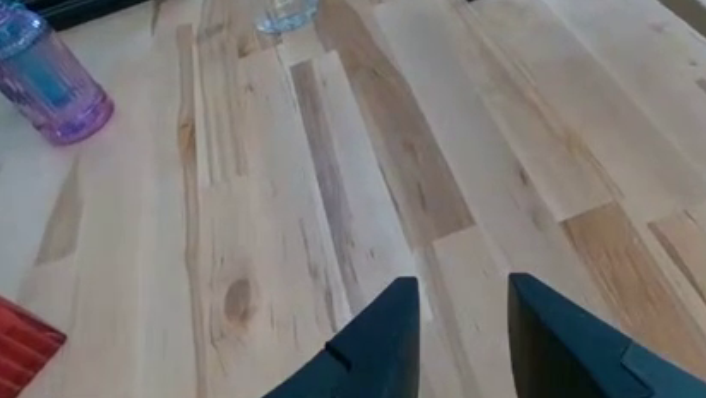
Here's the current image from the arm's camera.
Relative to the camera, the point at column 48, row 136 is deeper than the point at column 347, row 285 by 172 mm.
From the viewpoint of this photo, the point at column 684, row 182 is 312 mm away.
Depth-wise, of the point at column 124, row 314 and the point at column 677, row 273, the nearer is the point at column 677, row 273.
